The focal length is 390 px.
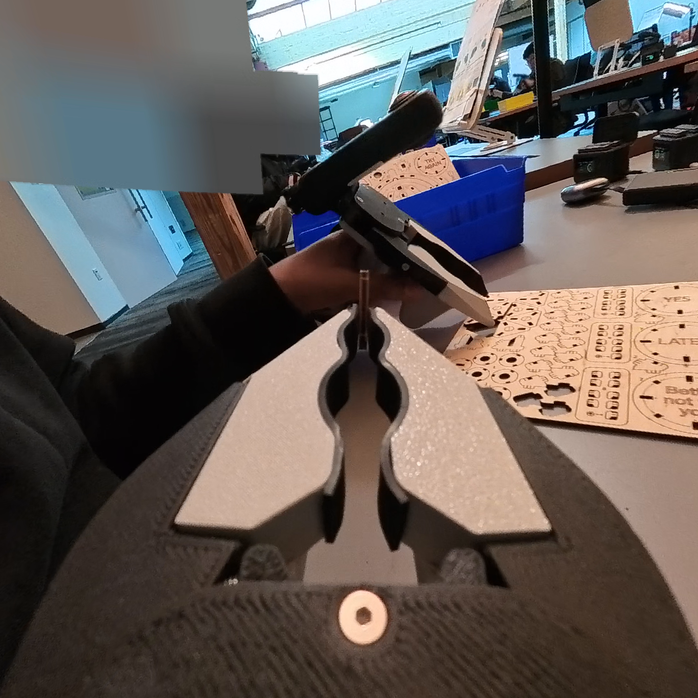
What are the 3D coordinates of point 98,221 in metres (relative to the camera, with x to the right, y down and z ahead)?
(-2.595, -1.327, 4.207)

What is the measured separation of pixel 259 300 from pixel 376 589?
295 millimetres

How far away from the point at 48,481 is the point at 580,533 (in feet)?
0.90

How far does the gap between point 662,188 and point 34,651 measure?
615 mm

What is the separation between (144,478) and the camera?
0.243 ft

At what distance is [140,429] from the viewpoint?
0.34 m

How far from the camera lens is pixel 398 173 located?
0.61 metres

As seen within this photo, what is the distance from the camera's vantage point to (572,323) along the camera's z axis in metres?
0.31

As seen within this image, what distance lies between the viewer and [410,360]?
0.10 metres

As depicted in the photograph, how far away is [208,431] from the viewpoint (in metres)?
0.08

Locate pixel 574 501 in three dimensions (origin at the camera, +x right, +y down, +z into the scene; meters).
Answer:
(0.039, 0.026, 0.067)

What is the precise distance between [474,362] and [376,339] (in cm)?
20.0

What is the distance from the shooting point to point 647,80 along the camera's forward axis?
200.2cm

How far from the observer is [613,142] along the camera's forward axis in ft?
1.98

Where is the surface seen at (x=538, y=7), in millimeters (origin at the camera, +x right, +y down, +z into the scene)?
(637, -1145, 1282)

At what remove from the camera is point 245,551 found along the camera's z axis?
0.06m
